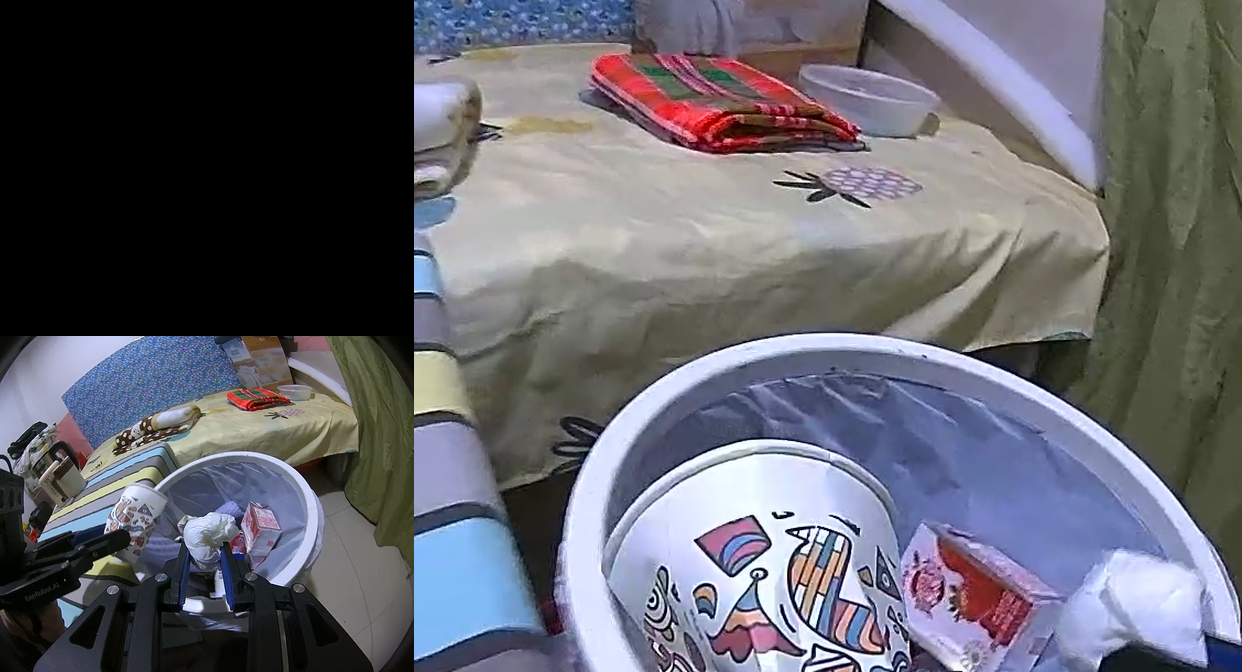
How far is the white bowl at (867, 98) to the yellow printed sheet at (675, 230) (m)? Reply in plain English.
Between the white bowl at (867, 98) and the yellow printed sheet at (675, 230), the distance is 0.576 meters.
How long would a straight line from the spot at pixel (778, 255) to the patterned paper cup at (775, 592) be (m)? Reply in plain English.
A straight line from the spot at pixel (778, 255) to the patterned paper cup at (775, 592) would be 0.514 meters long.
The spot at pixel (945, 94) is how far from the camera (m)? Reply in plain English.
Measured from the camera, the spot at pixel (945, 94) is 1.196 meters away.
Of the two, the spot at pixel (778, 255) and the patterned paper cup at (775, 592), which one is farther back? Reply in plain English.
Comparing how far the spot at pixel (778, 255) and the patterned paper cup at (775, 592) are from the camera, the farther is the spot at pixel (778, 255).
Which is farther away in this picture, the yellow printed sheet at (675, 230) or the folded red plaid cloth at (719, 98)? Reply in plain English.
Between the yellow printed sheet at (675, 230) and the folded red plaid cloth at (719, 98), the more distant from the lens is the folded red plaid cloth.
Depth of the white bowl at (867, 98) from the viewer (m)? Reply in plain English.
From where the picture was taken, the white bowl at (867, 98) is about 1.037 meters away.
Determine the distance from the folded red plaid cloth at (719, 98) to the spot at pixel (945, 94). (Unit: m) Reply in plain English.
Measured point to point, the folded red plaid cloth at (719, 98) and the spot at pixel (945, 94) are 0.513 meters apart.
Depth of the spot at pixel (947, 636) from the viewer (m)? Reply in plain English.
From the lens, the spot at pixel (947, 636) is about 0.271 meters away.
